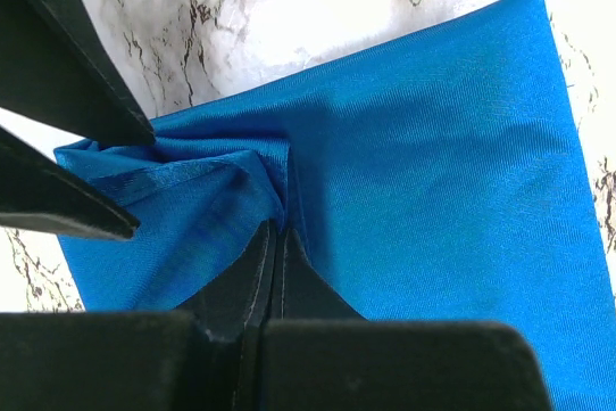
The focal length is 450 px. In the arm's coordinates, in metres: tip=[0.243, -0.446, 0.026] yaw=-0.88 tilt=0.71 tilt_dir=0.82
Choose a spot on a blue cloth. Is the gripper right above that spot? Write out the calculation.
Blue cloth: pixel (418, 157)
Going straight down, the gripper lands at: (283, 233)
Gap right in the picture ≈ 0.044 m
Gap up in the picture ≈ 0.027 m
Picture right, in the arm's axes = (cos(yaw), sin(yaw)) = (cos(-0.88), sin(-0.88)) = (0.637, -0.771)
Picture up, in the arm's axes = (-sin(yaw), cos(yaw)) = (0.771, 0.637)
Move = gap right · picture right + gap up · picture up = 0.044 · (0.637, -0.771) + 0.027 · (0.771, 0.637) = (0.049, -0.017) m
Goal = tip + move = (0.243, -0.446) + (0.049, -0.017) = (0.292, -0.463) m
Distance to move = √(0.049² + (-0.017)²) = 0.052 m
Lined up (within 0.02 m)? 0.052 ≥ 0.02, so no
